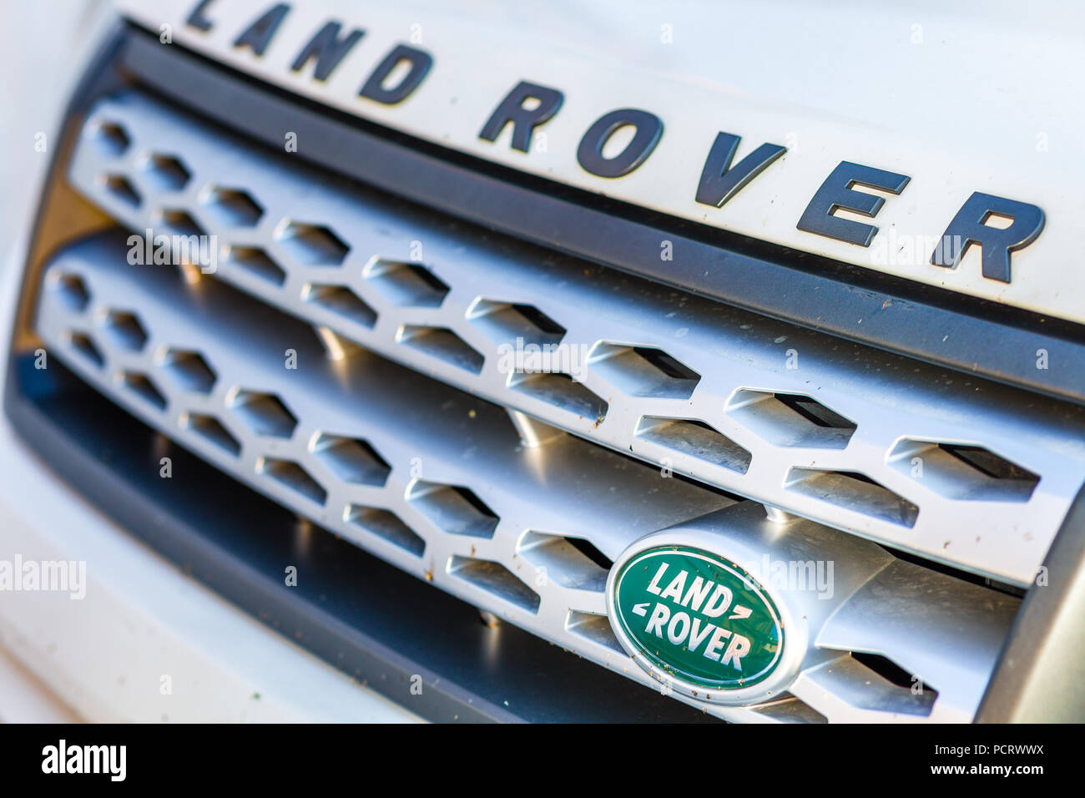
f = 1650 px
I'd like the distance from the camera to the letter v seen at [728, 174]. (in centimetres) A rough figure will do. Roughly 65 centimetres.
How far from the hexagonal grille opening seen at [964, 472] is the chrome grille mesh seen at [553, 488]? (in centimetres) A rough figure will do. Roughly 18 centimetres.
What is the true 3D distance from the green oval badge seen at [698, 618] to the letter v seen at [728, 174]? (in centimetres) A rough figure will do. Roughly 18 centimetres.
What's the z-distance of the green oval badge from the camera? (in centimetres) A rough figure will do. Roughly 64 centimetres.
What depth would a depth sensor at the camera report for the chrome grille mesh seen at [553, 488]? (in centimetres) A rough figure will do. Roughly 70 centimetres.
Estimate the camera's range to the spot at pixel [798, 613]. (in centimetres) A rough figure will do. Roughly 62 centimetres.
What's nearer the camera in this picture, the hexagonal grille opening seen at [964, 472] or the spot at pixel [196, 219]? The hexagonal grille opening seen at [964, 472].
